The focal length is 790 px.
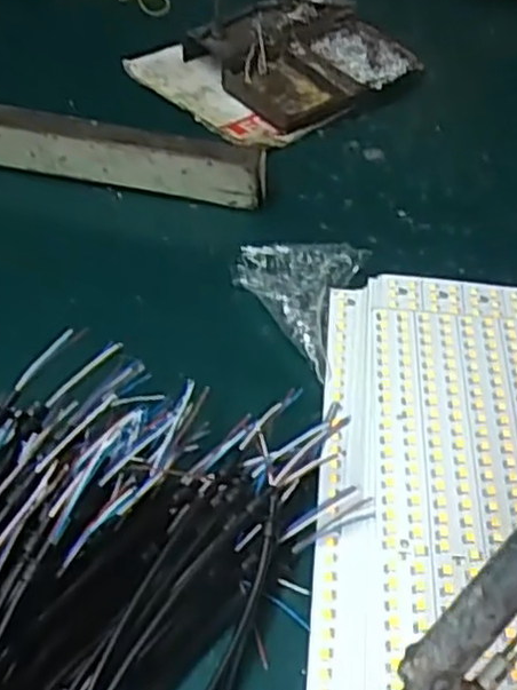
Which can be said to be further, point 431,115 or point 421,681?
point 431,115

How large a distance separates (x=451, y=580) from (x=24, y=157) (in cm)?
29.8

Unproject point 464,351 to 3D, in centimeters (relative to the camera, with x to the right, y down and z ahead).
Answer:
(8.6, 0.3, 32.9)

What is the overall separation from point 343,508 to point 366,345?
8.4 cm

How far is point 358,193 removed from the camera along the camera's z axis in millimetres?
426

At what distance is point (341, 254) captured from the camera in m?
0.379

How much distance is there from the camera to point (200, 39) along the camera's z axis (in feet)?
1.582

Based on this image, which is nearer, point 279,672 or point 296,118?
point 279,672

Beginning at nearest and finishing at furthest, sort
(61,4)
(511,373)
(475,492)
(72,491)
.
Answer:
(72,491), (475,492), (511,373), (61,4)

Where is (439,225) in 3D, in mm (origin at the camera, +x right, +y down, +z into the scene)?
(94, -61, 412)

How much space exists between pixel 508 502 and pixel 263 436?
0.295 ft

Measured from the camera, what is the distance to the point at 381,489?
28.3 cm

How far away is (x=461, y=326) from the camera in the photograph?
1.113ft

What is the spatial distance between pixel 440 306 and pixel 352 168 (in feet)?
0.410

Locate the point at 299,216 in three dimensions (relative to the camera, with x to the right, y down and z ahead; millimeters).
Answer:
(21, -66, 413)

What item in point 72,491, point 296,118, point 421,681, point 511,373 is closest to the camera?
point 421,681

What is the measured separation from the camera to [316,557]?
28.0 cm

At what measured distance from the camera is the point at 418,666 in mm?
191

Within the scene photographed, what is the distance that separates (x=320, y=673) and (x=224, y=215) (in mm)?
240

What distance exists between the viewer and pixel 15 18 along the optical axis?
21.13 inches

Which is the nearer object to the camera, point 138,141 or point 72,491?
point 72,491

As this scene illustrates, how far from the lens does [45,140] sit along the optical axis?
0.401 meters

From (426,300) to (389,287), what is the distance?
0.060 feet
